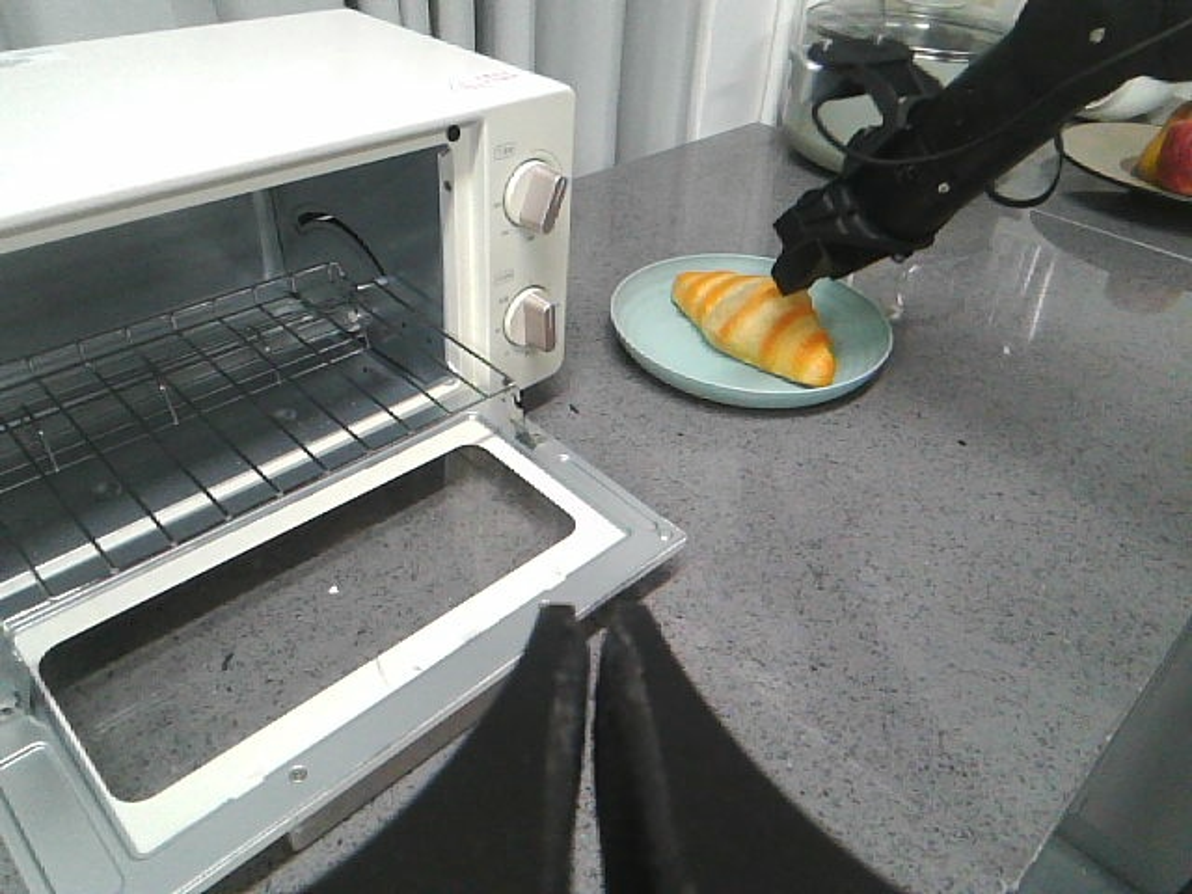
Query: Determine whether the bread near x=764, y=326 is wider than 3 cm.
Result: yes
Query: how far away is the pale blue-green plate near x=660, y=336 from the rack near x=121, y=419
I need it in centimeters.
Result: ~34.8 cm
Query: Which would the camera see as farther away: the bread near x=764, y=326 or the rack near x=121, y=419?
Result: That would be the bread.
